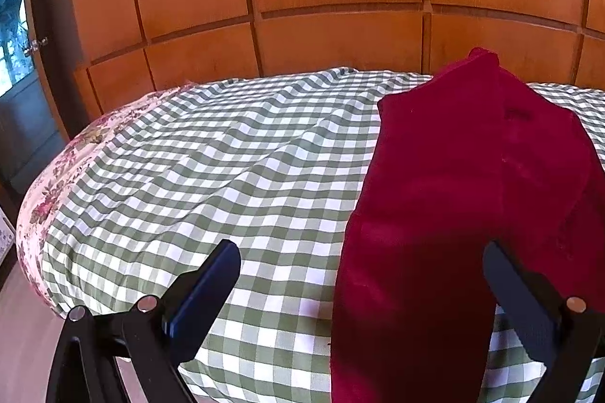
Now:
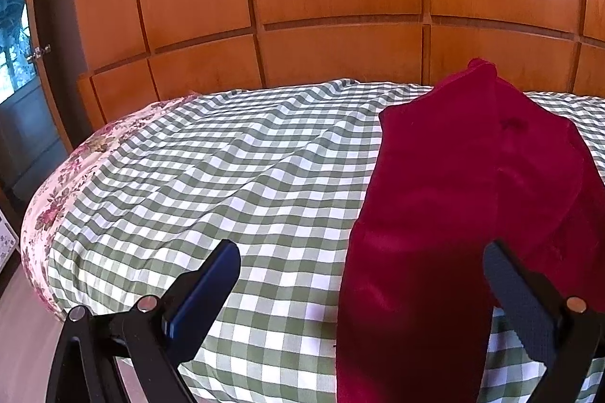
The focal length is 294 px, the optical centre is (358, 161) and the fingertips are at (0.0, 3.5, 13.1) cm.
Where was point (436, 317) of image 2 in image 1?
[436, 315]
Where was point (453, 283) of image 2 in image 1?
[455, 278]
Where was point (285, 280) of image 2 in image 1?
[278, 274]
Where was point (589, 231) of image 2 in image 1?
[594, 225]
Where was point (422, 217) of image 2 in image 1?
[423, 208]
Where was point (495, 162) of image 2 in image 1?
[498, 153]
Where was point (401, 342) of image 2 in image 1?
[400, 341]
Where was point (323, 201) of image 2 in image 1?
[319, 192]
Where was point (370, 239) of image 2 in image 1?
[367, 232]
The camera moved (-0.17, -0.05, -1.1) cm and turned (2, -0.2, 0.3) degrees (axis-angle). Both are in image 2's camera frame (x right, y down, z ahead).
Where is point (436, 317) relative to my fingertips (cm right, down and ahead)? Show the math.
Same point in image 1: (436, 315)
Lens distortion: noticeable, but triangulation still works here
Corrected for the turn = (436, 315) rotated by (-2, 0.2, -0.3) degrees = (439, 328)
Shift in y = 328 - 317 = 11 px
Pixels from centre = 328 - 161 = 167 px
Depth = (focal length * move down - pixels from centre * move ahead) / shift = (294 * (-0.05) - 167 * (-1.1)) / 11 = (-14.7 - (-183.7)) / 11 = 169 / 11 = 15.4 cm
Right of the camera ≈ 4.7 cm
Down from the camera ≈ 9.4 cm
From the fingertips = (right, down, depth) - fingertips = (4.7, 9.4, 15.4) - (0.0, 3.5, 13.1) = (4.7, 5.9, 2.3) cm
Is that point where the fingertips would close? no
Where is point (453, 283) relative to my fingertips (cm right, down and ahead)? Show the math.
Same point in image 1: (455, 278)
Lens distortion: too large to triangulate
Depth by eye ≈ 17.4 cm
Right of the camera ≈ 6.3 cm
Down from the camera ≈ 8.0 cm
From the fingertips = (right, down, depth) - fingertips = (6.3, 8.0, 17.4) - (0.0, 3.5, 13.1) = (6.3, 4.5, 4.3) cm
Is that point where the fingertips would close? no
